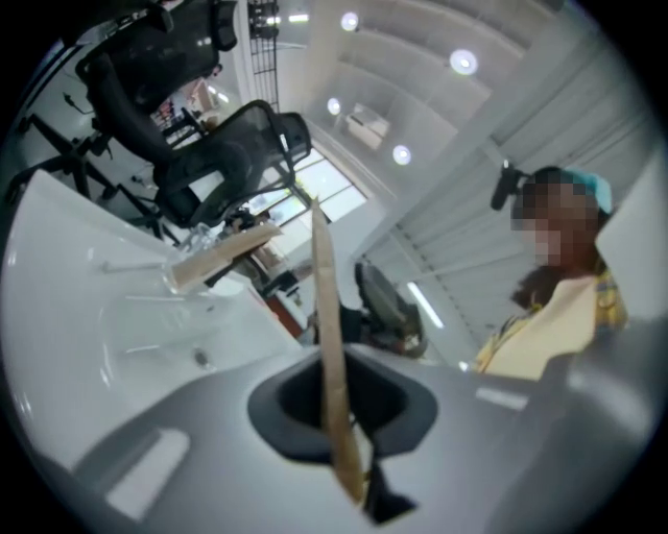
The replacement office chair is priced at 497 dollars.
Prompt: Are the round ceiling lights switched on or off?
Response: The round ceiling lights are switched on.

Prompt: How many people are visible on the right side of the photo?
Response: One person

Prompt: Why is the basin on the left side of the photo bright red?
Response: The basin on the left is not red; it is white.

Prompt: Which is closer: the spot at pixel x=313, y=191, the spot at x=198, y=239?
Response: the spot at x=198, y=239

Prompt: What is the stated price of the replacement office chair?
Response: 497 dollars

